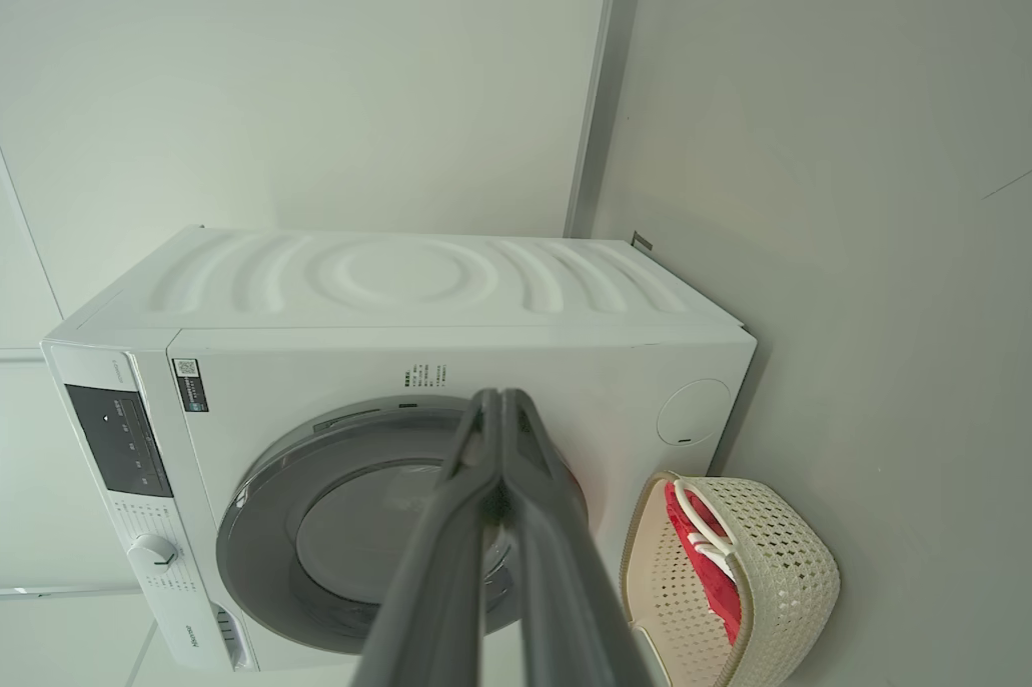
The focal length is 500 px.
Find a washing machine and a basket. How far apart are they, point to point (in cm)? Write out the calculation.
Washing machine: pixel (271, 366), depth ≈ 48.5 cm
Basket: pixel (726, 671), depth ≈ 46.9 cm
Difference in the image plane ≈ 53.0 cm
Depth difference = 48.5 − 46.9 = 1.6 cm
Straight-line distance = √(difference in the image plane² + depth difference²) = √(53.0² + 1.6²) = 53.0 cm
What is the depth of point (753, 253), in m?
0.635
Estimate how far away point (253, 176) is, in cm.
89.5
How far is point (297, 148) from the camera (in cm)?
88.6
